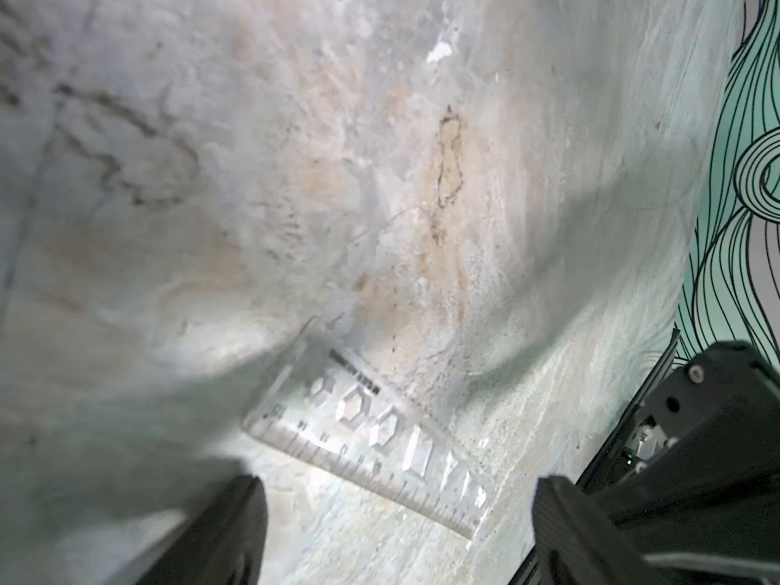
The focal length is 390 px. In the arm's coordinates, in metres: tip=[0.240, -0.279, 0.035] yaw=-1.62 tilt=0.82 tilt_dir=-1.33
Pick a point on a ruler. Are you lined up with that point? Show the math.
Ruler: at (331, 414)
Spot straight below the gripper: (328, 439)
Offset right in the picture ≈ 0.002 m
Offset up in the picture ≈ 0.007 m
Picture right, in the arm's axes = (cos(yaw), sin(yaw)) = (cos(-1.62), sin(-1.62)) = (-0.049, -0.999)
Picture up, in the arm's axes = (-sin(yaw), cos(yaw)) = (0.999, -0.049)
Move = offset right × picture right + offset up × picture up = 0.002 × (-0.049, -0.999) + 0.007 × (0.999, -0.049) = (0.007, -0.002) m
New position = tip + move = (0.240, -0.279) + (0.007, -0.002) = (0.247, -0.281) m
Distance to move = √(0.007² + (-0.002)²) = 0.007 m
Lined up (within 0.02 m)? 0.007 < 0.02, so yes
